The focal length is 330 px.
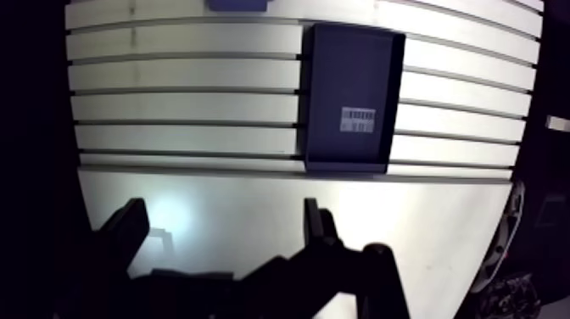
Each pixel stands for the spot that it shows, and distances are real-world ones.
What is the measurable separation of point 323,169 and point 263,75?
0.16m

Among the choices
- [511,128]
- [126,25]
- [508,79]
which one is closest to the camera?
[126,25]

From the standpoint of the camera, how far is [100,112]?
450mm

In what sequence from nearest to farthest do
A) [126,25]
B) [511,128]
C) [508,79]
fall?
[126,25], [508,79], [511,128]

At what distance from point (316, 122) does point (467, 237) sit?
38.7 cm

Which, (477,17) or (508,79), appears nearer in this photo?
(477,17)

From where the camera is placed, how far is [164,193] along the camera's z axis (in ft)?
1.63

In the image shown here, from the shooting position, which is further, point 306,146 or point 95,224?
point 95,224

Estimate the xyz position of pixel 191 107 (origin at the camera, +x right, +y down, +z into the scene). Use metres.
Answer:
(-0.131, -0.089, 0.455)

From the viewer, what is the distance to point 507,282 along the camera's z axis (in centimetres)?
187.4

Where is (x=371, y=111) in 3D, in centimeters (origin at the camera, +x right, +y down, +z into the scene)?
(13.0, -8.3, 45.8)

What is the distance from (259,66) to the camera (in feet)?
1.42

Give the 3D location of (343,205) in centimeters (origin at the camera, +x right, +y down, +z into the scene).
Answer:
(10.1, 6.0, 51.8)

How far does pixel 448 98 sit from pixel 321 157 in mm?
225

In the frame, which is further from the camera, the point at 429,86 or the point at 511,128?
the point at 511,128

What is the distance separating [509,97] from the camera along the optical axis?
0.45m

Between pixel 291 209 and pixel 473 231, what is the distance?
368 mm

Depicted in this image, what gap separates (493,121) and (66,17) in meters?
0.72

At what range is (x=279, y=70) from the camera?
43.8cm

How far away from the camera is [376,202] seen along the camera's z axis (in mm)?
518

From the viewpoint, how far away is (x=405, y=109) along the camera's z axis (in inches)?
18.27

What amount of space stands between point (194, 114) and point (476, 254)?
1.991 feet

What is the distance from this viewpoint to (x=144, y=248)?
54.3cm
